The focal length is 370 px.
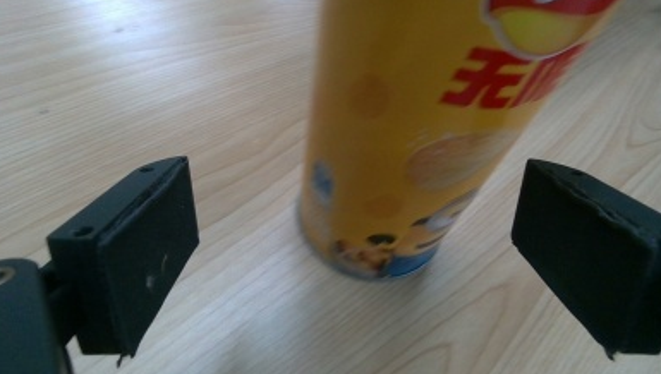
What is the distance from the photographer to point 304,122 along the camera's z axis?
0.208 m

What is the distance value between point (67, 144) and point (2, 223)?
4.6 centimetres

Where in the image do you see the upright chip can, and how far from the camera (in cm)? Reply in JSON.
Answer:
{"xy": [423, 122], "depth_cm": 8.7}

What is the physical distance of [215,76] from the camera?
0.731 feet

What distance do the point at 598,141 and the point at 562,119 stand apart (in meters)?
0.024

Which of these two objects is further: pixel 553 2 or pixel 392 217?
pixel 392 217

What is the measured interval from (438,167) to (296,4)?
0.763ft

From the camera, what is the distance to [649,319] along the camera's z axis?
6.5 cm

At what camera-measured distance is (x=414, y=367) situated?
139mm

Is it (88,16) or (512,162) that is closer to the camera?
(512,162)

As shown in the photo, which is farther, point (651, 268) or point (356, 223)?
point (356, 223)

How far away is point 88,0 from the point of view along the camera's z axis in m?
0.255

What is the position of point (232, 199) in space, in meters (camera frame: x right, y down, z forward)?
(-0.045, 0.006, 0.174)

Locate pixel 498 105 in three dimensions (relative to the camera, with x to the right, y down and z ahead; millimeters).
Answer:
(37, -18, 80)

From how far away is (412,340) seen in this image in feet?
0.474

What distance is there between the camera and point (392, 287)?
0.513 feet

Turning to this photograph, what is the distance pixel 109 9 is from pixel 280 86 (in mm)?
139

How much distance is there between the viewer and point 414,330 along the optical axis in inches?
5.78
